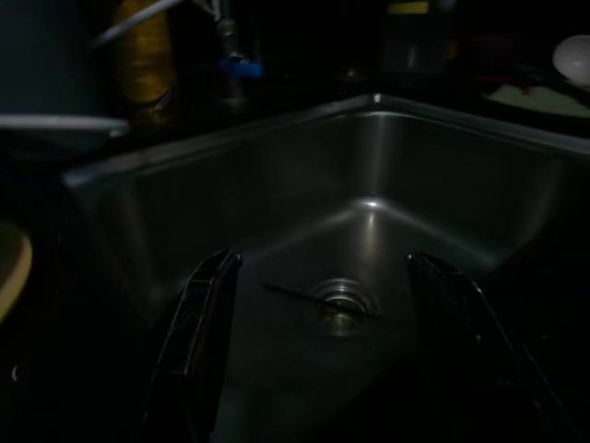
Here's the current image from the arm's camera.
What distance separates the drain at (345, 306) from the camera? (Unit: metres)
0.523 m or so.
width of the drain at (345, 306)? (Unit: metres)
Approximately 0.086 m.
